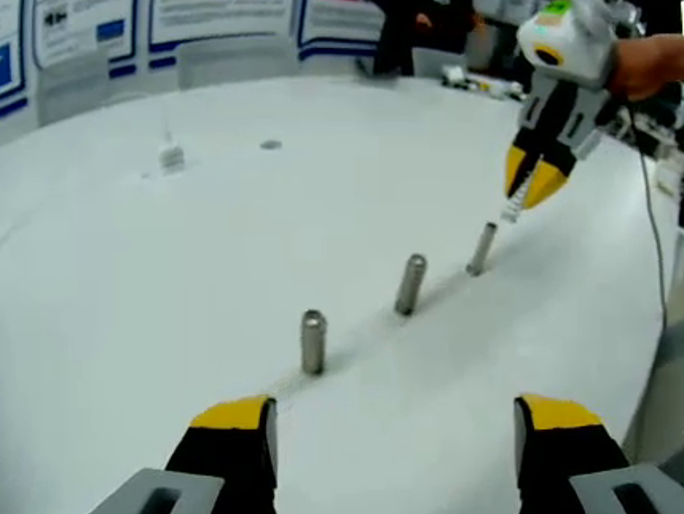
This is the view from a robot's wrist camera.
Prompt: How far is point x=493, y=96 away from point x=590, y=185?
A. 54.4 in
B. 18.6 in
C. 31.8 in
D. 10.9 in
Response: C

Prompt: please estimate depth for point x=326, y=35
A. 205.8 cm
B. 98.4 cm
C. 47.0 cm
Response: A

